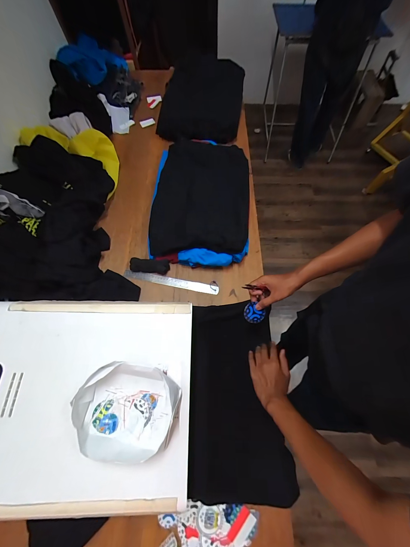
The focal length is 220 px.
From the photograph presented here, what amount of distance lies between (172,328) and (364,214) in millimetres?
2109

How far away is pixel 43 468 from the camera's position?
408mm

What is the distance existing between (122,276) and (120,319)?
9.85 inches

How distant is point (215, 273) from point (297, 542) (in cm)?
136.8

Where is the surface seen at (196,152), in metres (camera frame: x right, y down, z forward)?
(-0.029, -0.482, 0.902)

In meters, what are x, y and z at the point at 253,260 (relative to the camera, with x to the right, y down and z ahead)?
(0.177, -0.045, 0.767)

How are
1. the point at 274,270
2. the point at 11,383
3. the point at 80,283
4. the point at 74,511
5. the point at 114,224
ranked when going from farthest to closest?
the point at 274,270 > the point at 114,224 > the point at 80,283 > the point at 11,383 > the point at 74,511

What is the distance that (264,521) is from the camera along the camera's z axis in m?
0.47

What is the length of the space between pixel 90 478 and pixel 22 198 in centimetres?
77.9

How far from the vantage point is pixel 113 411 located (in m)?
0.44

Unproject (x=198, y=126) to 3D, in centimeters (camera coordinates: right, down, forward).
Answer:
(-2.3, -61.2, 94.6)

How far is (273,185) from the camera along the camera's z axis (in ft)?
6.39

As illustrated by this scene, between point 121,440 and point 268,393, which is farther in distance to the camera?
point 268,393

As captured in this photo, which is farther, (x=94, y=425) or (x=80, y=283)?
(x=80, y=283)

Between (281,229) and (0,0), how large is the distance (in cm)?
173.9

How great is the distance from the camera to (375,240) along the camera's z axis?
0.43 metres

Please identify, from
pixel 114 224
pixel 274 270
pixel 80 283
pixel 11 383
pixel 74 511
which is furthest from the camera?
pixel 274 270

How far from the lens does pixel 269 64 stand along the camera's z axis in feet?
7.03

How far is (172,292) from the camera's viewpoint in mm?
733

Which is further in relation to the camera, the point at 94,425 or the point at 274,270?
the point at 274,270

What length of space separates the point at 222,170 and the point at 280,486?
3.312 feet

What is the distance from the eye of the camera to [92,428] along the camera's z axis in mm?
428

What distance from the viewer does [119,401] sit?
1.467 feet
